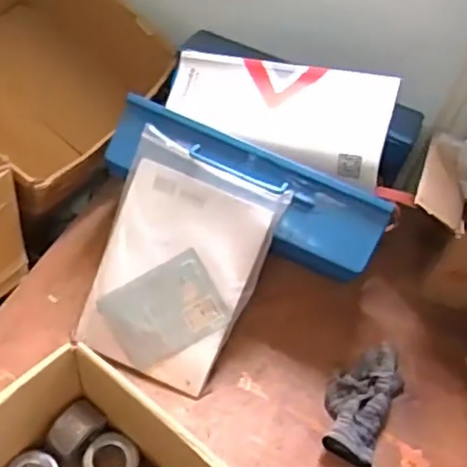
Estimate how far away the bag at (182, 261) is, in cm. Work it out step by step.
Edge pixels: (222, 168), (137, 372)
Real size ≈ 26.9 cm
Apparent size = √((222 - 137)² + (372 - 168)²) = 221 px
Focal length ≈ 630 px
Distance from the camera = focal length · real size / apparent size = 630 · 26.9 / 221 = 76.7 cm
